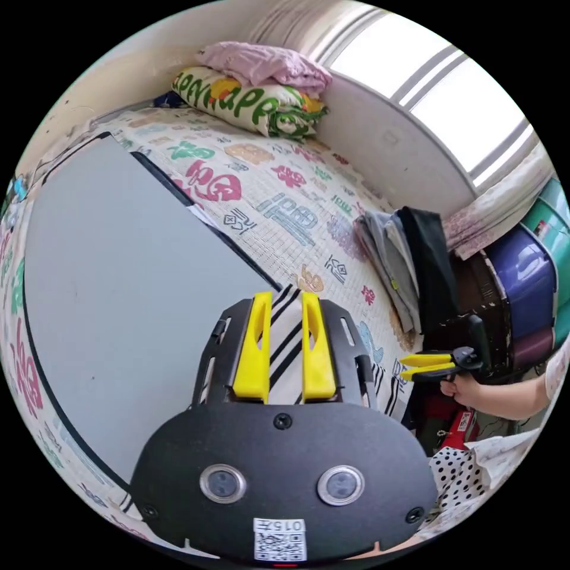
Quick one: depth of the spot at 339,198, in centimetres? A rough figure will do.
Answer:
49cm
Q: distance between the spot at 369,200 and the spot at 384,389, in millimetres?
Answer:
720mm
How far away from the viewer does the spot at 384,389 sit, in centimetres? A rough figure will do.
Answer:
24cm
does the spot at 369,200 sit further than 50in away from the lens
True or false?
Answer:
false
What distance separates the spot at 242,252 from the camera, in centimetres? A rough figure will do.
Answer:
24cm
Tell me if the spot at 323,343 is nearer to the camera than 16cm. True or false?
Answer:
true
